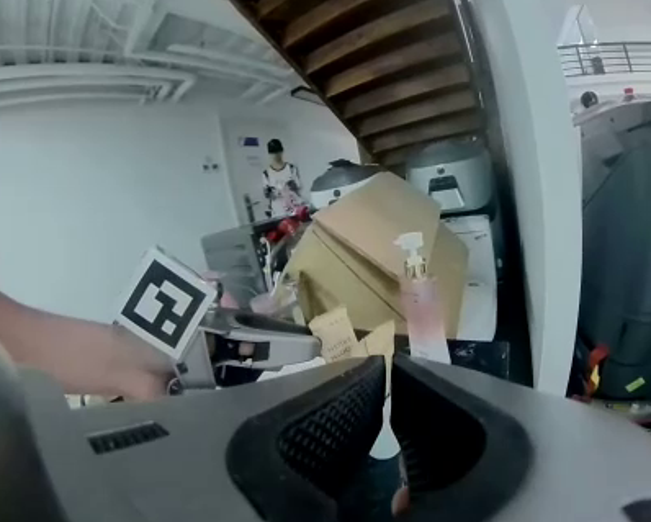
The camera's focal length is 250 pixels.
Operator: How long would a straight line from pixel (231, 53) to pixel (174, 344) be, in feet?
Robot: It's about 8.8 ft.
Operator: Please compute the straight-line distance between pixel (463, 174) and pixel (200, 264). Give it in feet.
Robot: Roughly 8.3 ft in a straight line.
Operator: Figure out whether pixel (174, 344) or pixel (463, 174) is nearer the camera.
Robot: Pixel (174, 344).
